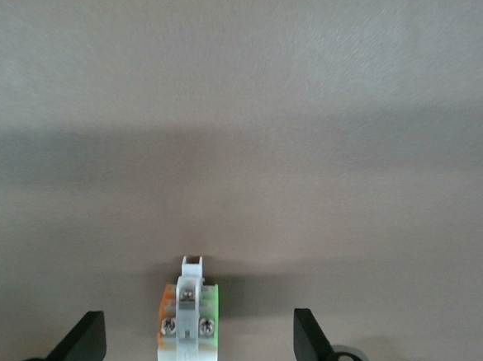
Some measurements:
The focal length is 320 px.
What's the horizontal offset of the terminal block at (188, 324) from the tool tip in this view? -> 0.2 in to the left
